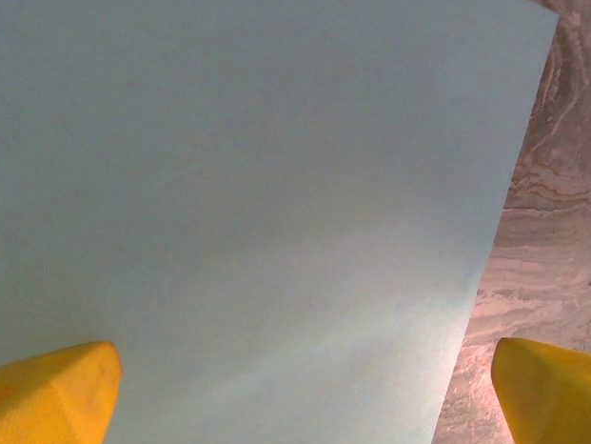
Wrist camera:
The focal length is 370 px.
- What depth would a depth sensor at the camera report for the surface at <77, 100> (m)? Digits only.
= 0.081
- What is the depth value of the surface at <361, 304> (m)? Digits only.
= 0.131
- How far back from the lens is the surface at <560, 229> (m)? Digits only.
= 0.165
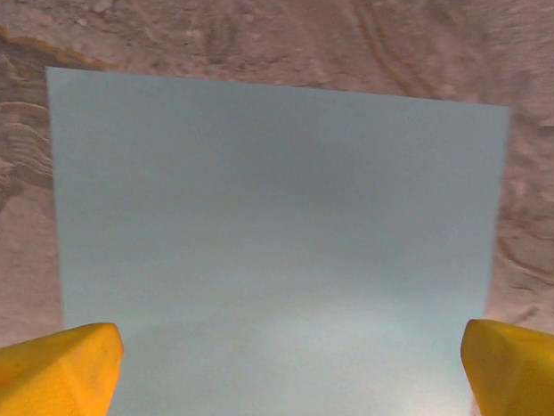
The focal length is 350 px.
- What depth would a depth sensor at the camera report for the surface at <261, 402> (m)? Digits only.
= 0.160
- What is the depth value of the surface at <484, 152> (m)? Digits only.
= 0.165
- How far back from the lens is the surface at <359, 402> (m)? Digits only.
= 0.172
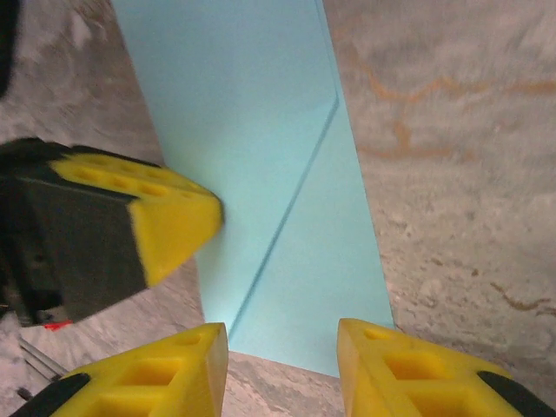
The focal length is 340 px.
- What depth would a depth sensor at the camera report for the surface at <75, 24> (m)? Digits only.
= 0.191
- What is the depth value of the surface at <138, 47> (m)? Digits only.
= 0.158
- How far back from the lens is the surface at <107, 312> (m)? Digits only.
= 0.278
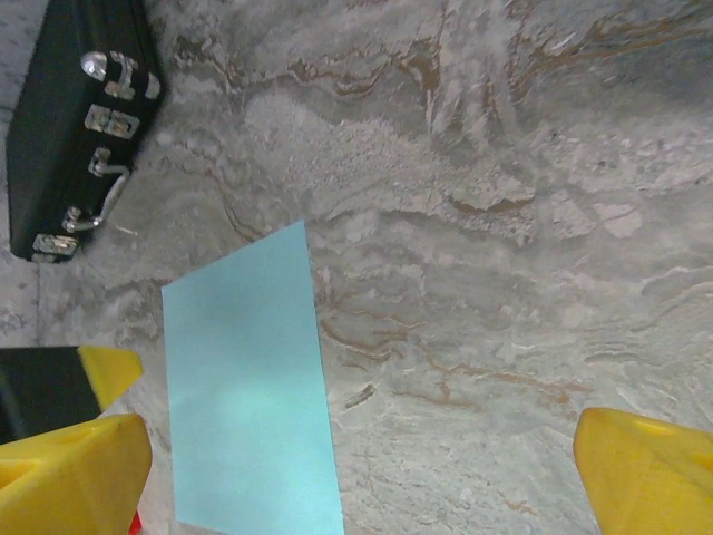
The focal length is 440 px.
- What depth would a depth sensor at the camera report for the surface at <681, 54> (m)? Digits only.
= 0.148
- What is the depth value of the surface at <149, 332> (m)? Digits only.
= 0.408
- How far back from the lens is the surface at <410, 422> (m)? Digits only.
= 0.212
